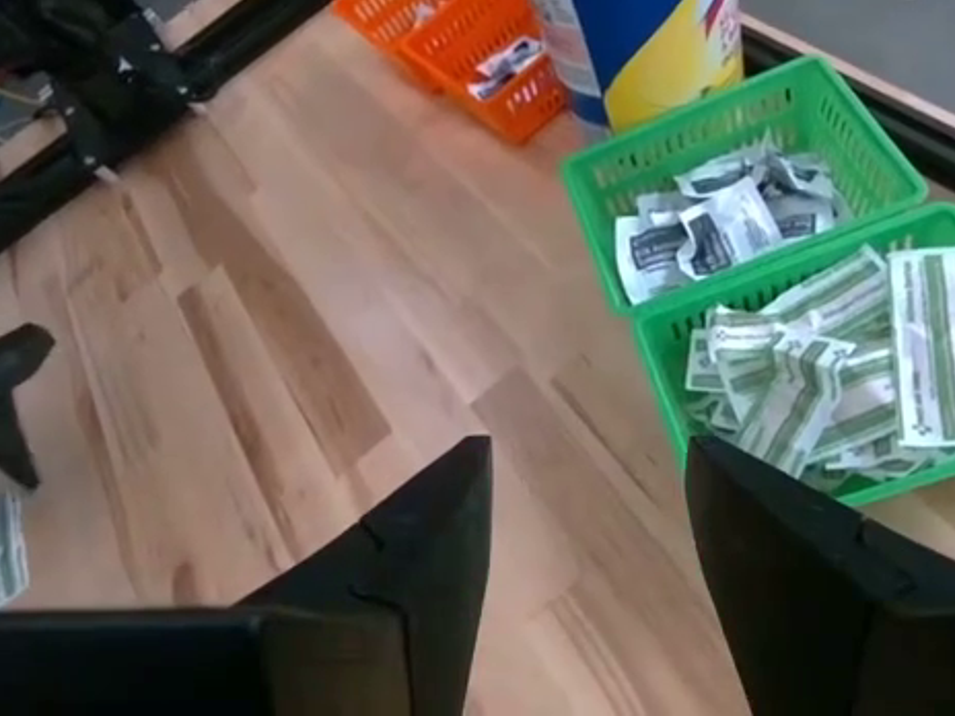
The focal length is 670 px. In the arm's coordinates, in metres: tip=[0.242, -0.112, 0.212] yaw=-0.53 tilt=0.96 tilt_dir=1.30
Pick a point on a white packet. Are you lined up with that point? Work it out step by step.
White packet: at (649, 239)
Spot straight below the gripper: (734, 640)
Error right in the picture ≈ -0.010 m
Error up in the picture ≈ 0.187 m
Picture right, in the arm's axes = (cos(yaw), sin(yaw)) = (cos(-0.53), sin(-0.53)) = (0.863, -0.506)
Picture up, in the arm's axes = (-sin(yaw), cos(yaw)) = (0.506, 0.863)
Move = error right · picture right + error up · picture up = -0.010 · (0.863, -0.506) + 0.187 · (0.506, 0.863) = (0.086, 0.166) m
Target = tip + move = (0.242, -0.112) + (0.086, 0.166) = (0.328, 0.054) m
Distance to move = √(0.086² + 0.166²) = 0.187 m
Lined up (within 0.02 m)? 0.187 ≥ 0.02, so no
